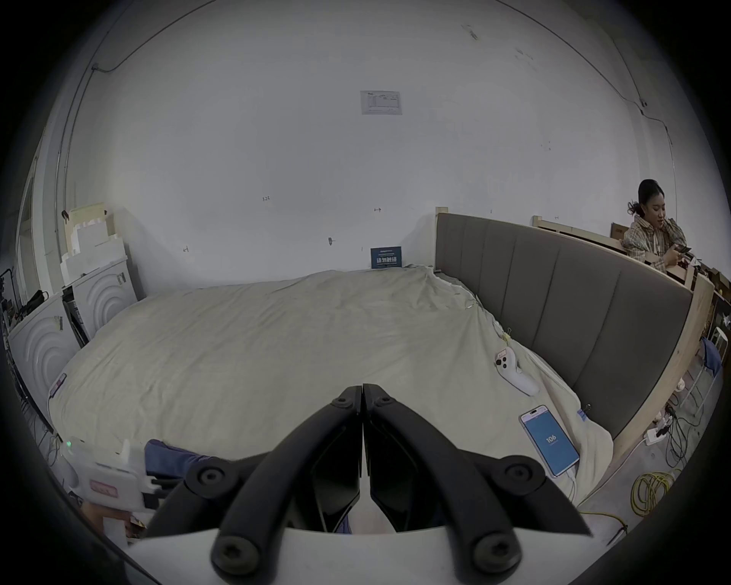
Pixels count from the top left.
The estimated depth of the point at <489, 157> from the camera is one hundred three centimetres.
The camera sees the point at <278, 132> at a depth of ninety centimetres.
The actual distance between the point at <278, 132> and the point at <489, 157> is close to one hundred twenty-five centimetres.
The range from the camera to the point at <475, 175> is one hundred eight centimetres.
Between the point at <196, 283> and the point at <235, 350>, the one that lies farther from the camera is the point at <196, 283>.
